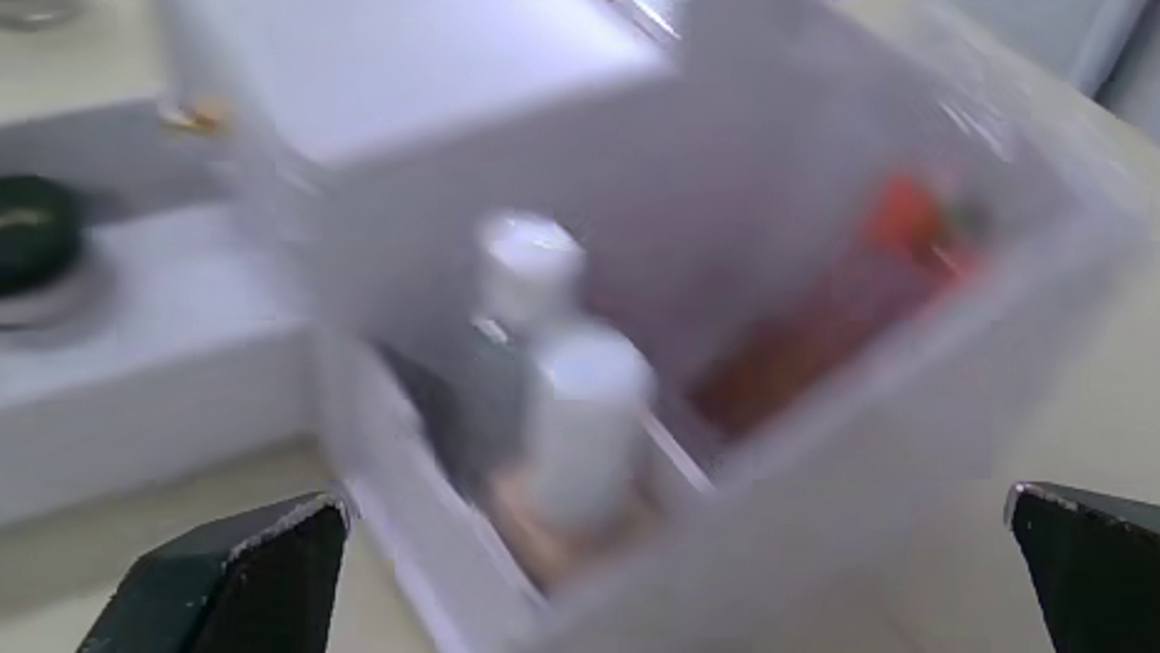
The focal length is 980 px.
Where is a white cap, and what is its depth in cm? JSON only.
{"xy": [589, 396], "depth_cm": 20.1}
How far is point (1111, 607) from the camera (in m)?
0.085
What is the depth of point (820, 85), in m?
0.317
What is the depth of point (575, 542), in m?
0.226
